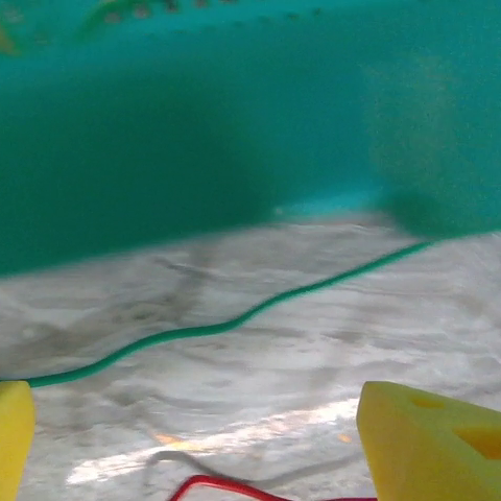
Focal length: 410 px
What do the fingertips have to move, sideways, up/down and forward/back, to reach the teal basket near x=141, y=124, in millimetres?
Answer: Relative to the gripper's fingertips, the teal basket is positioned 17 millimeters left, 52 millimeters up and 62 millimeters forward.
